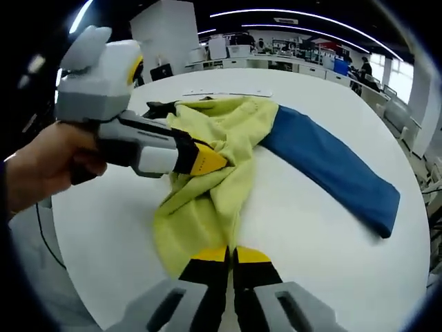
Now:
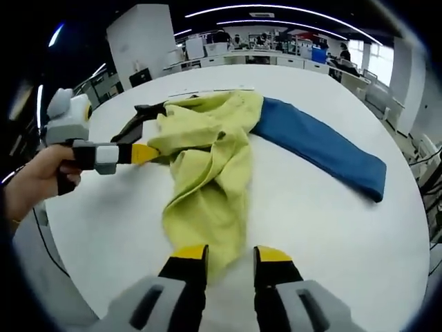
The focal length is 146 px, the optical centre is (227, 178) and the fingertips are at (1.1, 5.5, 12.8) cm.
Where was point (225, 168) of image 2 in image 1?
[223, 182]
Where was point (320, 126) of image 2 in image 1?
[337, 144]
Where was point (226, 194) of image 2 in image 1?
[219, 210]
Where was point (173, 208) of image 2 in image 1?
[164, 216]
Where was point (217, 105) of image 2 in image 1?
[229, 110]
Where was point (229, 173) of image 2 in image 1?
[226, 188]
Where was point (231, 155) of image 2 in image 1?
[232, 168]
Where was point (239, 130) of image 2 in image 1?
[245, 141]
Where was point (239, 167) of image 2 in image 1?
[237, 181]
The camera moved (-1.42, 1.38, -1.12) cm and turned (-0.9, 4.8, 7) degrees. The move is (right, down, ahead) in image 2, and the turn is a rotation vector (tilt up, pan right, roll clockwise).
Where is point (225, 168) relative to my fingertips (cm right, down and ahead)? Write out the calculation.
In image 1: (223, 182)
Lens distortion: small
With the camera's turn undone = (223, 182) rotated by (0.9, -4.8, -7) degrees = (211, 181)
Shift in x = 211 - 225 = -14 px
Pixels from centre = 211 - 227 = -16 px
Depth = (focal length * move right - pixels from centre * move ahead) / shift = (146 * (-1.42) - (-16) * (-1.12)) / (-14) = (-207.32 - 17.92) / (-14) = -225.24 / (-14) = 16.1 cm
Right of the camera = (x - centre x) * depth / focal length = (225 - 227) * 16.1 / 146 = -0.2 cm
Down from the camera = (y - centre y) * depth / focal length = (168 - 178) * 16.1 / 146 = -1.1 cm
From the fingertips = (right, down, depth) - fingertips = (-0.2, -1.1, 16.1) - (1.1, 5.5, 12.8) = (-1.3, -6.6, 3.3) cm
Would the fingertips close on that exact spot? no
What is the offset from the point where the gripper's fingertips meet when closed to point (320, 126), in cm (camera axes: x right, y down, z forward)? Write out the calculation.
In image 1: (337, 144)
Lens distortion: too large to triangulate
Depth: about 22.3 cm
Right of the camera: about 17.7 cm
Down from the camera: about -9.9 cm
From the fingertips = (right, down, depth) - fingertips = (17.7, -9.9, 22.3) - (1.1, 5.5, 12.8) = (16.6, -15.4, 9.5) cm
Would the fingertips close on that exact spot? no
